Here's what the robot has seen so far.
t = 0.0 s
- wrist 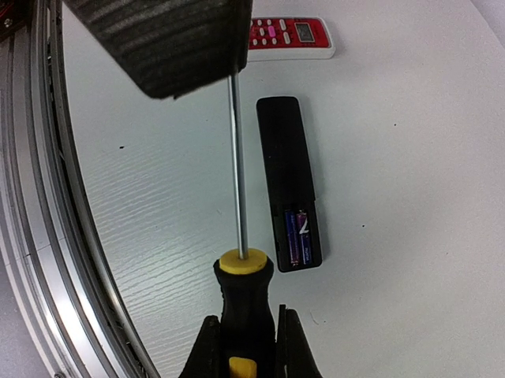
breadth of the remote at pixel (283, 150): 4 centimeters
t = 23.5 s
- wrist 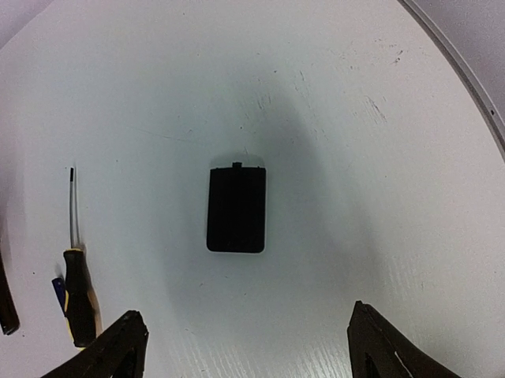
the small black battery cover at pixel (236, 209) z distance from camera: 18 centimeters
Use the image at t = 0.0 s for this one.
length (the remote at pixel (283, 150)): 15 centimeters
